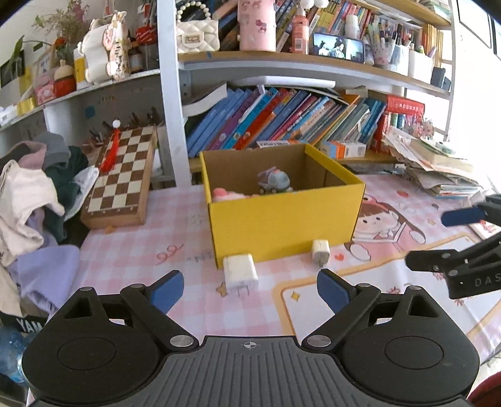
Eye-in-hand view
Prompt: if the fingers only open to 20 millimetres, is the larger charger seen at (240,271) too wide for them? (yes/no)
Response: yes

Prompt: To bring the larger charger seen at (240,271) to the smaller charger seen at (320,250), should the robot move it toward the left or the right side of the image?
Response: right

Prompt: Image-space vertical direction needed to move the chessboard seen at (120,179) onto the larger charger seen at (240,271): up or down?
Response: down

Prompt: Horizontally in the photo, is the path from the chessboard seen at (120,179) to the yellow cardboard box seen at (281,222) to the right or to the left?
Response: right

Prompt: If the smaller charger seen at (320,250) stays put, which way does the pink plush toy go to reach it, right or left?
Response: right

